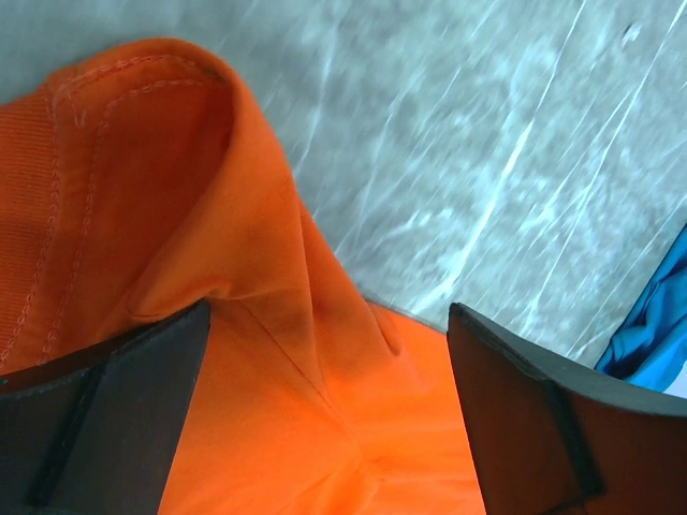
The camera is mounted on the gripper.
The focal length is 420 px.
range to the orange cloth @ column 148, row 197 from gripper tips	6.8 cm.
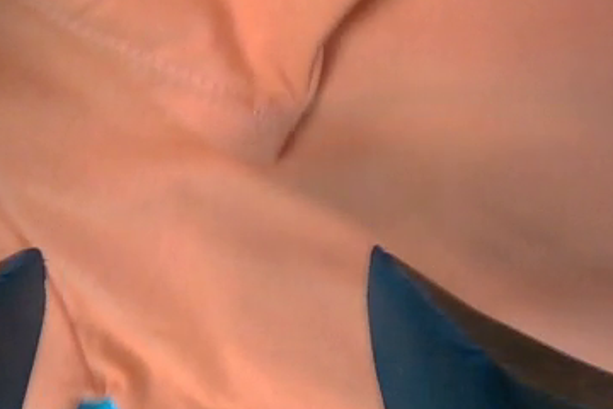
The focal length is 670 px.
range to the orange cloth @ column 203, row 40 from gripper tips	7.0 cm.
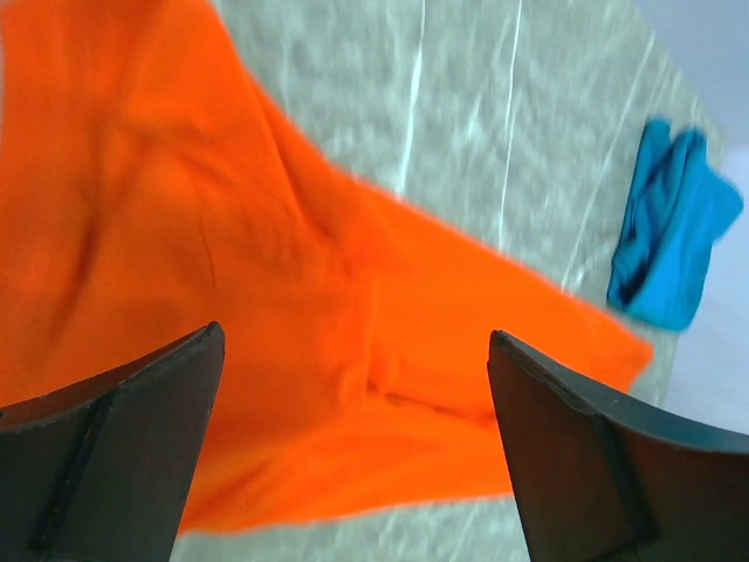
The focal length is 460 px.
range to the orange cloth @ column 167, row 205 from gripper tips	10.8 cm.
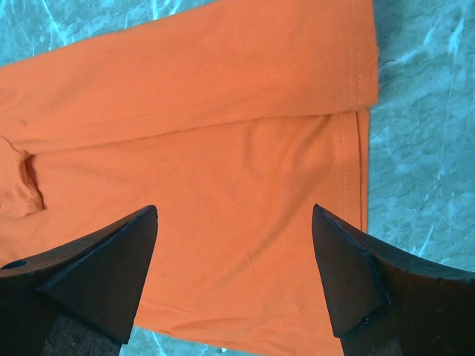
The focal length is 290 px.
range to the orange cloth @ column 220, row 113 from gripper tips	13.4 cm.
